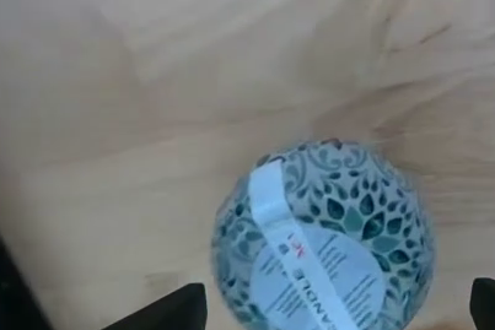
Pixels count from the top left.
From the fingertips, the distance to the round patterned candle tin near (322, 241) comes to 0.02 metres.
